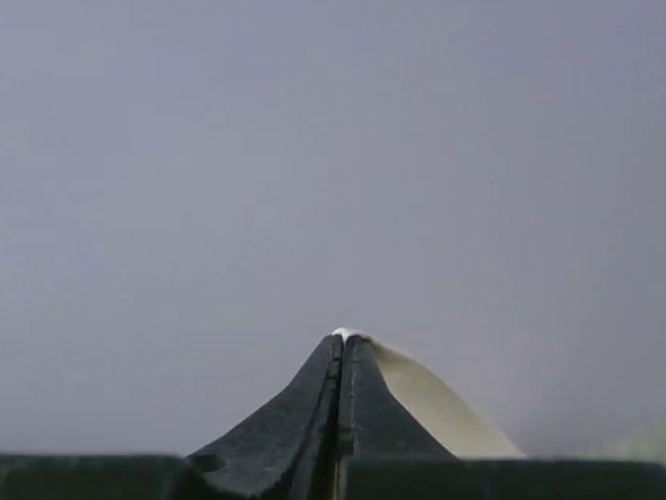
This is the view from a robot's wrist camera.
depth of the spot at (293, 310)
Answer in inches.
24.7 in

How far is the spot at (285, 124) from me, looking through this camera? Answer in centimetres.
50.0 cm

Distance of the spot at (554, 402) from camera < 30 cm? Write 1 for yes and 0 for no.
0

